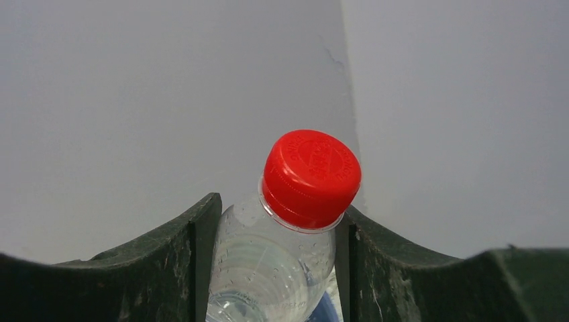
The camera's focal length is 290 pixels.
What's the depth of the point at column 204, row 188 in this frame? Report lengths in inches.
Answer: 18.5 in
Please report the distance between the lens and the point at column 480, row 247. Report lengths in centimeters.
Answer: 38.0 cm
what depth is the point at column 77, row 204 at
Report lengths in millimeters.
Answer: 396 mm
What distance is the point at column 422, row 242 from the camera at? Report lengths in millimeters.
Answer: 506 mm
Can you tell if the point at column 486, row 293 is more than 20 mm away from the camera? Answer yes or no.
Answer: yes
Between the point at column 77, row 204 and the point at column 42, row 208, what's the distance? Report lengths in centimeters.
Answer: 3.9 cm
